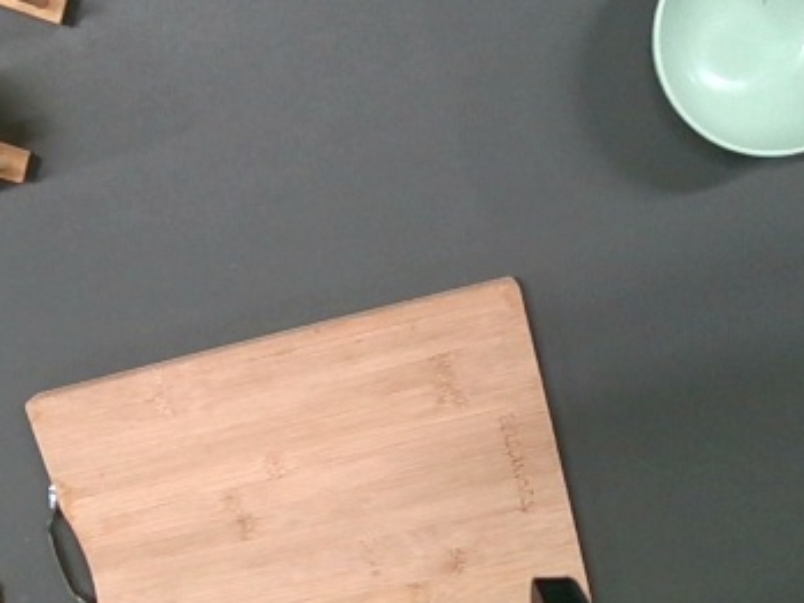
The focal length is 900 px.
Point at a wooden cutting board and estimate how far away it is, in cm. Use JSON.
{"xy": [324, 497], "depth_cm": 59.1}
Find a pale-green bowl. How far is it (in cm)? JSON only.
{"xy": [786, 5], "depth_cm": 51.1}
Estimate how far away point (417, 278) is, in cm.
56.9
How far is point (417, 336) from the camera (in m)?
0.562
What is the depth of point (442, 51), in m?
0.540
